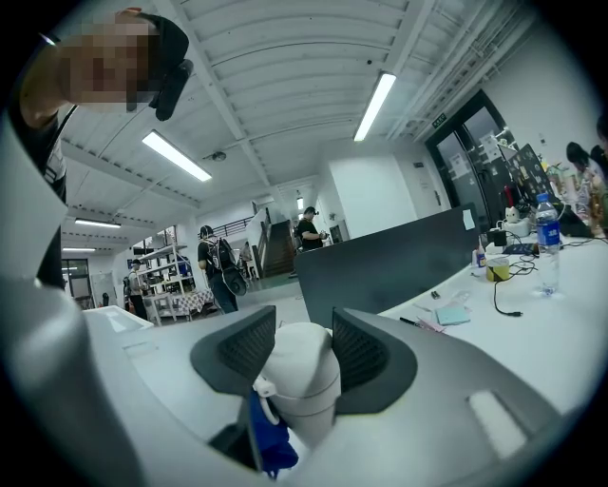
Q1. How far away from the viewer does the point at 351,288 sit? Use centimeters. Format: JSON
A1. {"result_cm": 37.9}

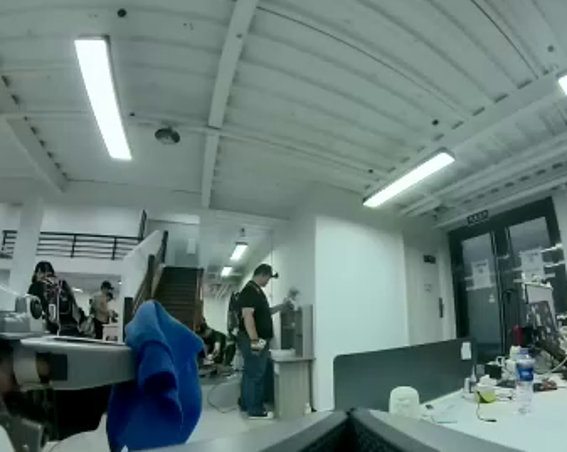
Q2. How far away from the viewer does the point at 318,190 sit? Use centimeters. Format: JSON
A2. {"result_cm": 330.5}

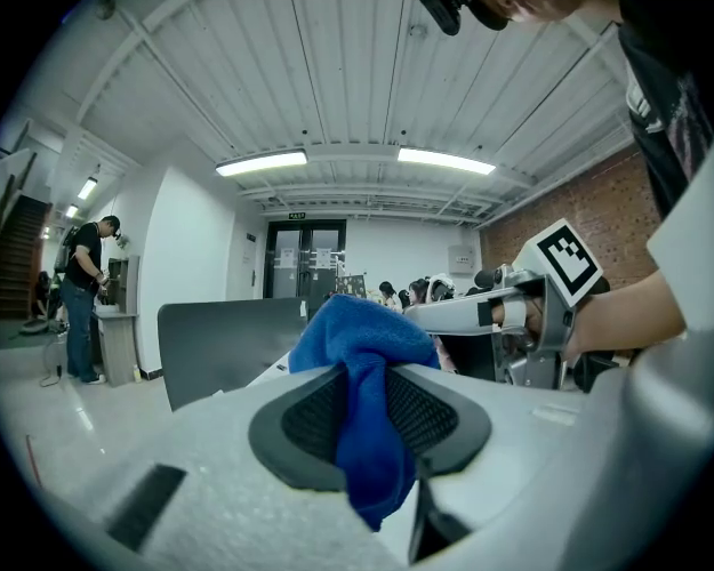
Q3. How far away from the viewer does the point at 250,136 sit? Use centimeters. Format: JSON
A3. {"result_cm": 154.1}

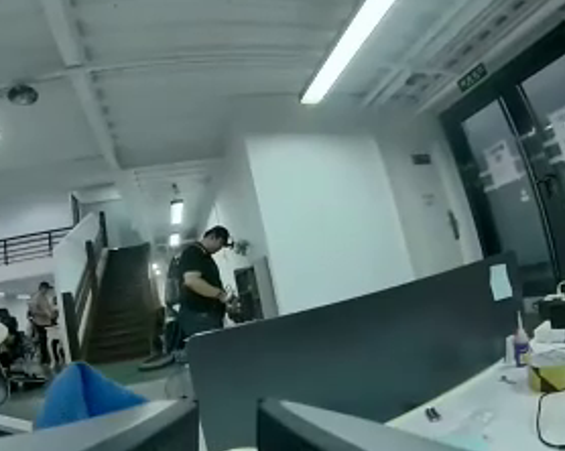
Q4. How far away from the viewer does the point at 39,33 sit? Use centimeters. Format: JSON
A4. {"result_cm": 146.9}

